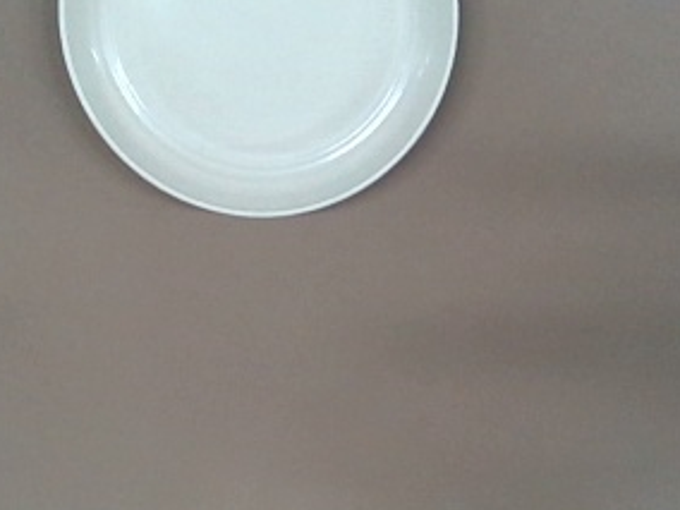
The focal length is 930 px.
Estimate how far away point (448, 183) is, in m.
0.52
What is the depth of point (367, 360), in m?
0.56
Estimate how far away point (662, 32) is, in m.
0.49
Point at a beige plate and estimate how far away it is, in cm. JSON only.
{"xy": [262, 10], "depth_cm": 47.6}
